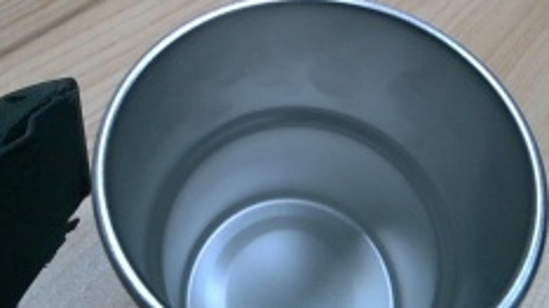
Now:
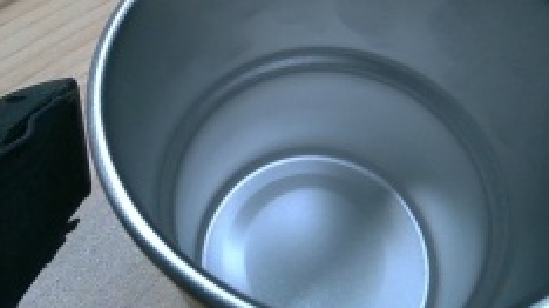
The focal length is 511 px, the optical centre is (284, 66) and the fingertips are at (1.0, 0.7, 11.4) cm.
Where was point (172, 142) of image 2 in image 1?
[162, 194]
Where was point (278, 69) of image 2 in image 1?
[258, 124]
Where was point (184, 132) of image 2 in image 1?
[172, 184]
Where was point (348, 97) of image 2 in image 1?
[320, 149]
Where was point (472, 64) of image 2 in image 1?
[424, 128]
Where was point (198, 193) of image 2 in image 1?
[184, 236]
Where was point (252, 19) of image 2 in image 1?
[234, 85]
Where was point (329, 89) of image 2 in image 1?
[303, 142]
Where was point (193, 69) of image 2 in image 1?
[182, 129]
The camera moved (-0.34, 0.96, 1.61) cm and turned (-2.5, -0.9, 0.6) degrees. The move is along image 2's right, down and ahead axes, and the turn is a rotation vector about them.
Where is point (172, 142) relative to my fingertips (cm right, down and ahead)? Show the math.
Same point in image 1: (162, 194)
Lens distortion: small
Corrected for the turn = (162, 194) rotated by (2.5, 0.9, -0.6) degrees = (173, 171)
Disparity in y = 171 - 142 = 29 px
Pixels from centre = 171 - 66 = 105 px
Depth = (focal length × move down - pixels from centre × move ahead) / disparity = (511 × 0.96 - 105 × 1.61) / 29 = (490.56 - 169.05) / 29 = 321.51 / 29 = 11.1 cm
Right of the camera = (x - centre x) × depth / focal length = (172 - 284) × 11.1 / 511 = -2.4 cm
Down from the camera = (y - centre y) × depth / focal length = (142 - 66) × 11.1 / 511 = 1.7 cm
From the fingertips = (right, down, depth) - fingertips = (-2.4, 1.7, 11.1) - (1.0, 0.7, 11.4) = (-3.4, 1.0, -0.3) cm
If I closed now, would that point be between the fingertips? maybe
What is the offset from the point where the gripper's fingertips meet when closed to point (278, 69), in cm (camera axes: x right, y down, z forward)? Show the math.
Same point in image 1: (258, 124)
Lens distortion: small
Corrected for the turn = (258, 124) rotated by (2.5, 0.9, -0.6) degrees = (267, 102)
Disparity in y = 102 - 69 = 33 px
Pixels from centre = 102 - 66 = 36 px
Depth = (focal length × move down - pixels from centre × move ahead) / disparity = (511 × 0.96 - 36 × 1.61) / 33 = (490.56 - 57.96) / 33 = 432.6 / 33 = 13.1 cm
Right of the camera = (x - centre x) × depth / focal length = (278 - 284) × 13.1 / 511 = -0.2 cm
Down from the camera = (y - centre y) × depth / focal length = (69 - 66) × 13.1 / 511 = 0.1 cm
From the fingertips = (right, down, depth) - fingertips = (-0.2, 0.1, 13.1) - (1.0, 0.7, 11.4) = (-1.2, -0.6, 1.7) cm
If I closed now, would that point be between the fingertips? no
